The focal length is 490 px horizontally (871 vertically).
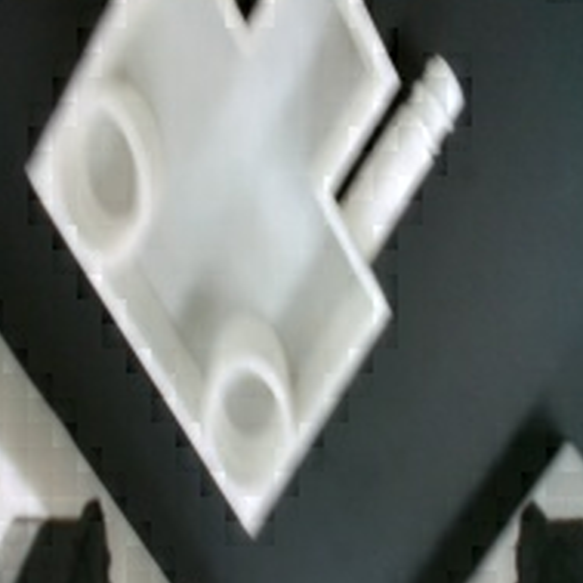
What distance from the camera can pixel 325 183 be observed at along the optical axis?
182 millimetres

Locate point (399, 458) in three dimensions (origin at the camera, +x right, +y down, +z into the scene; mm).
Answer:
(46, 40, 210)

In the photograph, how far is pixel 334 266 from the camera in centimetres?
19.3

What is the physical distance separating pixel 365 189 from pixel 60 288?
0.12m

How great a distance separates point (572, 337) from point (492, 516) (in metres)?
0.05

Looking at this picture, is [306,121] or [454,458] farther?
[454,458]

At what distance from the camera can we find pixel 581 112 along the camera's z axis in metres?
0.19

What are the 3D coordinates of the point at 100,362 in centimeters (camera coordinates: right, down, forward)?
(-7.8, 1.6, 19.8)

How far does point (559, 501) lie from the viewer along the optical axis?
21.3 centimetres

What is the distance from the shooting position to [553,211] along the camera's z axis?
19.5 centimetres

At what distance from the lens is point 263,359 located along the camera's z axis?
0.622 feet

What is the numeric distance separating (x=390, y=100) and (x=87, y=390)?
0.14 meters

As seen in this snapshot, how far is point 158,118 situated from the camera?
0.18 metres

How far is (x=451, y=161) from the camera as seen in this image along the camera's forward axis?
191mm

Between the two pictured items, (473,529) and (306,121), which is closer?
(306,121)

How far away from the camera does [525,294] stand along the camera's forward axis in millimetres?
201

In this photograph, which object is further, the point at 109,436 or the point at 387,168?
the point at 109,436

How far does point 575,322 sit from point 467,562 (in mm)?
73

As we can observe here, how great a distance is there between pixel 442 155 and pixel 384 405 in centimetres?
6.2

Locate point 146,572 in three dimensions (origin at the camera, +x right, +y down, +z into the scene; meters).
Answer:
(-0.062, 0.067, 0.207)
